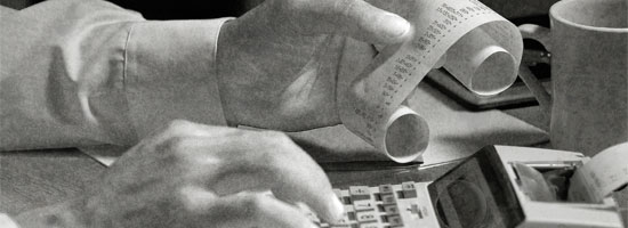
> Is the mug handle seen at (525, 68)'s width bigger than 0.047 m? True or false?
False.
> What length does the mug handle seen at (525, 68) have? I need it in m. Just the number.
0.069
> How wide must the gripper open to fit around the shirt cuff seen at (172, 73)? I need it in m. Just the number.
0.071
